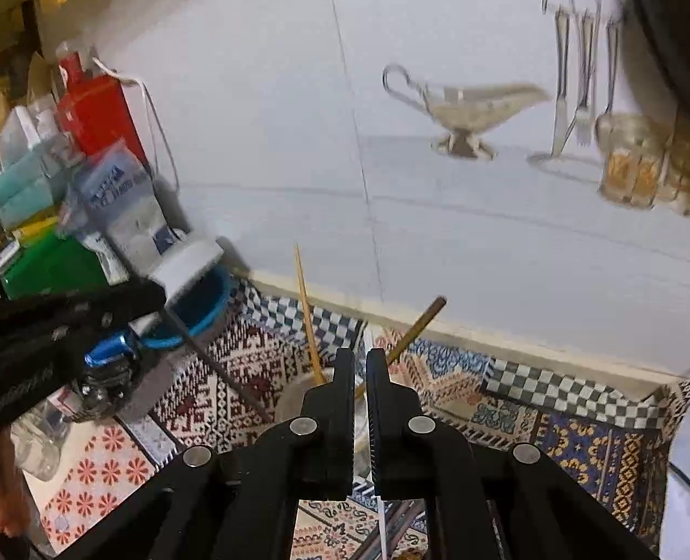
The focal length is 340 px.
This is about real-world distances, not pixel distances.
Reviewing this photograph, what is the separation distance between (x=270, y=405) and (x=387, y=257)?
0.753 ft

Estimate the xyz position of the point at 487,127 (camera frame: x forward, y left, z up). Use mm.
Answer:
(226, -111, 119)

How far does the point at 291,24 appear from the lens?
237mm

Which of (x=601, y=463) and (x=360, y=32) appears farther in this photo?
(x=601, y=463)

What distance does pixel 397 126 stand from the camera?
0.868ft

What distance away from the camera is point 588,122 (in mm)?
178

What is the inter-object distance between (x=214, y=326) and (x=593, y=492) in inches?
21.60

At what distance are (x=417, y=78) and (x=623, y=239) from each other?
221 mm

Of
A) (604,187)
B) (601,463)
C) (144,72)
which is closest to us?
(604,187)

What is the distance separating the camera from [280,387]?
0.41m

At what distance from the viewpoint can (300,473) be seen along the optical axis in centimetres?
6.7

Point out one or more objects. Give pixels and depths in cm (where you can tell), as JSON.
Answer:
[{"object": "brown stick", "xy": [418, 326]}, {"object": "thin wooden chopstick", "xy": [307, 315]}, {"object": "dark utensil", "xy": [222, 364]}, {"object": "clear cup", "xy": [298, 396]}, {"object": "patterned cloth", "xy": [555, 424], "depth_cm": 29.9}, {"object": "white utensil", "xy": [382, 533], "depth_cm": 25.3}]

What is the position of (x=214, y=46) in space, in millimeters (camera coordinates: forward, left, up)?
(284, 145, 256)

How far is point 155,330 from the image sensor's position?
45.2 centimetres

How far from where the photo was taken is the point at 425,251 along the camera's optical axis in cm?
34.1

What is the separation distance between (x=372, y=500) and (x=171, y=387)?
12.88 inches

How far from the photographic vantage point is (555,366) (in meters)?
0.33

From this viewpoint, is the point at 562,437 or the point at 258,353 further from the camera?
the point at 258,353
